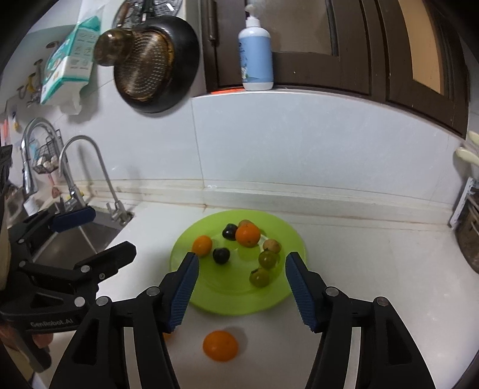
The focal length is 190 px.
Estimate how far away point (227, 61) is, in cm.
30.3
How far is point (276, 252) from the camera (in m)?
0.281
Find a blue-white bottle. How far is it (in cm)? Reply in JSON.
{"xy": [253, 53], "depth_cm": 24.0}
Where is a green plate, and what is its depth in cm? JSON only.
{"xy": [223, 289], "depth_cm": 24.5}
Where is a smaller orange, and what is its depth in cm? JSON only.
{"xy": [202, 246], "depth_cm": 28.8}
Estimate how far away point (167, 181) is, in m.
0.439
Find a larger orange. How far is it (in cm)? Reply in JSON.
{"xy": [248, 234], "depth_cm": 29.4}
